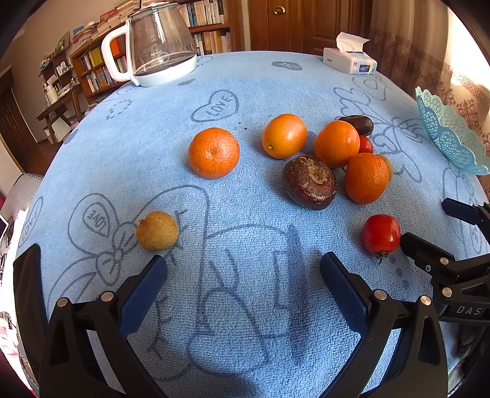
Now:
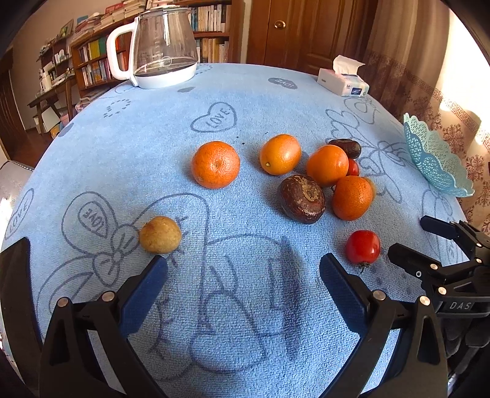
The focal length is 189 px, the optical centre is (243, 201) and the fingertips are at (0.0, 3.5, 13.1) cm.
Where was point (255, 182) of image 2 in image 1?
[259, 168]
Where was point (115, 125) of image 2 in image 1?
[117, 125]
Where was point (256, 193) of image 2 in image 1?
[260, 179]
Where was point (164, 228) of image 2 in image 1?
[158, 224]
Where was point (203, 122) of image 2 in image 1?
[204, 112]
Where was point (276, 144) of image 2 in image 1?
[277, 124]
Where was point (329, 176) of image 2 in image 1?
[339, 154]
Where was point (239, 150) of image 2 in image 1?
[241, 135]
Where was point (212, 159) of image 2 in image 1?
[207, 147]
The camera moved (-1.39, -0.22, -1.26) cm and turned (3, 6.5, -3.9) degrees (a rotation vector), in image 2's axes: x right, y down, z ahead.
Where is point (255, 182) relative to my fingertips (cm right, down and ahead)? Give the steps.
Match in image 1: (259, 168)
Lens distortion: small
With the camera's turn undone = (259, 168) rotated by (-3, -6.5, 3.9) degrees = (239, 179)
Disparity in x = 239 − 255 = -16 px
Pixels from centre = 239 − 243 = -4 px
Depth = (focal length × move right − pixels from centre × move ahead) ÷ disparity = (189 × (-1.39) − (-4) × (-1.26)) ÷ (-16) = (-262.71 − 5.04) ÷ (-16) = -267.75 ÷ (-16) = 16.7 cm
Right of the camera = (x − centre x) × depth ÷ focal length = (255 − 243) × 16.7 ÷ 189 = 1.1 cm
Down from the camera = (y − centre y) × depth ÷ focal length = (182 − 201) × 16.7 ÷ 189 = -1.7 cm
Offset = (right, down, depth) − fingertips = (1.1, -1.7, 16.7) − (0.0, 3.5, 13.1) = (1.1, -5.2, 3.6) cm
Would closing now pinch that exact spot? no
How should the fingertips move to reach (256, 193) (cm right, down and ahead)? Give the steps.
Match in image 1: (260, 179)
Lens distortion: small
With the camera's turn undone = (260, 179) rotated by (-3, -6.5, 3.9) degrees = (240, 190)
Disparity in x = 240 − 256 = -16 px
Pixels from centre = 240 − 243 = -3 px
Depth = (focal length × move right − pixels from centre × move ahead) ÷ disparity = (189 × (-1.39) − (-3) × (-1.26)) ÷ (-16) = (-262.71 − 3.78) ÷ (-16) = -266.49 ÷ (-16) = 16.7 cm
Right of the camera = (x − centre x) × depth ÷ focal length = (256 − 243) × 16.7 ÷ 189 = 1.1 cm
Down from the camera = (y − centre y) × depth ÷ focal length = (193 − 201) × 16.7 ÷ 189 = -0.7 cm
Offset = (right, down, depth) − fingertips = (1.1, -0.7, 16.7) − (0.0, 3.5, 13.1) = (1.1, -4.2, 3.6) cm
Would closing now pinch that exact spot? no
